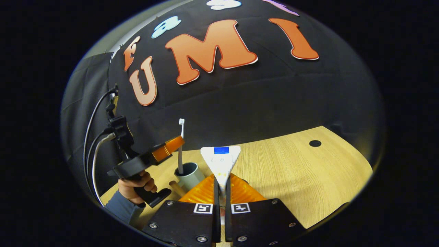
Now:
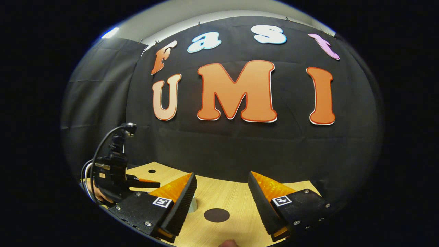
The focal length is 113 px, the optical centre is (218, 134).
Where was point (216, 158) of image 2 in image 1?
[213, 119]
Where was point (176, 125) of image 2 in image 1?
[161, 102]
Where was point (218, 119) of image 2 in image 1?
[198, 77]
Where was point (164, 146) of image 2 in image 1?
[159, 129]
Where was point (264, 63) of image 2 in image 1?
[227, 21]
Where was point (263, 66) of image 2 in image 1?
[226, 23]
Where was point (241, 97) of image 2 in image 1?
[214, 50]
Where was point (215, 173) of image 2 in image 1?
[219, 137]
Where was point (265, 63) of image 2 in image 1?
[227, 20]
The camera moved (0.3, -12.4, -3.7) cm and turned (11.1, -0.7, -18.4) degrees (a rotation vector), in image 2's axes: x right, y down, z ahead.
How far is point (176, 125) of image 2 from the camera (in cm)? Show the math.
Match in image 1: (161, 102)
Lens distortion: too large to triangulate
Depth ≈ 63.6 cm
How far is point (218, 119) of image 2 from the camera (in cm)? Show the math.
Match in image 1: (198, 77)
Lens distortion: too large to triangulate
Depth ≈ 52.4 cm
